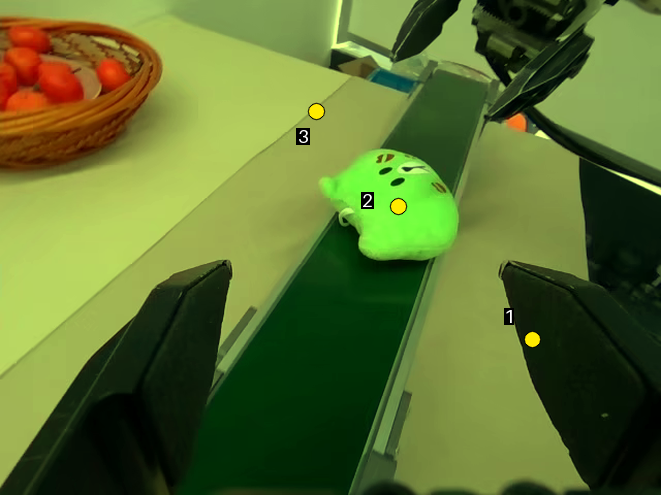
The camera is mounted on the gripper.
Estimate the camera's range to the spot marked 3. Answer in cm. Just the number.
56.3
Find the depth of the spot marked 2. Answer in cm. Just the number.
25.0
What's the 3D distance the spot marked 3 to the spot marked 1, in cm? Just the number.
52.2
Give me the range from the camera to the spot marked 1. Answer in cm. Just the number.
8.9
